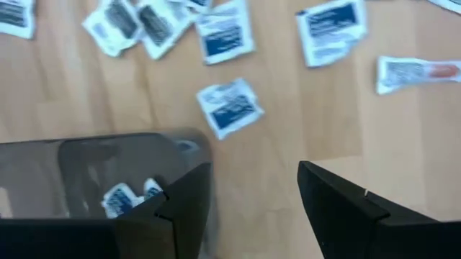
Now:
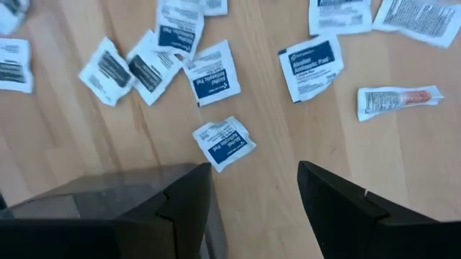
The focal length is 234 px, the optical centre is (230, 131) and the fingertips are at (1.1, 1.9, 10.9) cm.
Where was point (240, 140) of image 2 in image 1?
[247, 105]
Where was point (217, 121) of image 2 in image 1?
[225, 83]
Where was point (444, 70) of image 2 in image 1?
out of view
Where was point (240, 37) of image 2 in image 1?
out of view
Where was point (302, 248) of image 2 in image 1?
[302, 237]
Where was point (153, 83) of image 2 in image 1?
[160, 37]
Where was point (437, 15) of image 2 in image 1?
out of view
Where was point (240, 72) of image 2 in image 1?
[255, 31]
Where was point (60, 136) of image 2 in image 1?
[55, 88]
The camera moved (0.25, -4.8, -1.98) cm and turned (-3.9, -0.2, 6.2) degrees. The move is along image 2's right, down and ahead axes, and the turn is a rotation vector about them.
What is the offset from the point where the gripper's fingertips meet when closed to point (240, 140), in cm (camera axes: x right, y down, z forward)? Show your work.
In image 1: (247, 105)
Lens distortion: small
Without the rotation = (247, 105) rotated by (3.9, 0.2, -6.2) degrees = (244, 87)
Parallax in y = 87 - 140 = -53 px
Pixels from centre = 87 - 131 = -44 px
Depth = (focal length * move down - pixels from centre * move ahead) / parallax = (234 * (-4.8) - (-44) * (-1.98)) / (-53) = (-1123.2 - 87.12) / (-53) = -1210.32 / (-53) = 22.8 cm
Right of the camera = (x - centre x) * depth / focal length = (240 - 230) * 22.8 / 234 = 1.0 cm
Down from the camera = (y - centre y) * depth / focal length = (140 - 131) * 22.8 / 234 = 0.9 cm
Offset = (right, down, depth) - fingertips = (1.0, 0.9, 22.8) - (1.1, 1.9, 10.9) = (-0.1, -1.0, 11.9) cm
If I closed now, would that point be between the fingertips? no
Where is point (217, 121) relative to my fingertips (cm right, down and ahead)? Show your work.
In image 1: (225, 83)
Lens distortion: small
Without the rotation = (225, 83) rotated by (3.9, 0.2, -6.2) degrees = (220, 67)
Parallax in y = 67 - 121 = -54 px
Pixels from centre = 67 - 131 = -64 px
Depth = (focal length * move down - pixels from centre * move ahead) / parallax = (234 * (-4.8) - (-64) * (-1.98)) / (-54) = (-1123.2 - 126.72) / (-54) = -1249.92 / (-54) = 23.1 cm
Right of the camera = (x - centre x) * depth / focal length = (217 - 230) * 23.1 / 234 = -1.3 cm
Down from the camera = (y - centre y) * depth / focal length = (121 - 131) * 23.1 / 234 = -1.0 cm
Offset = (right, down, depth) - fingertips = (-1.3, -1.0, 23.1) - (1.1, 1.9, 10.9) = (-2.4, -2.9, 12.2) cm
If I closed now, would that point be between the fingertips? no
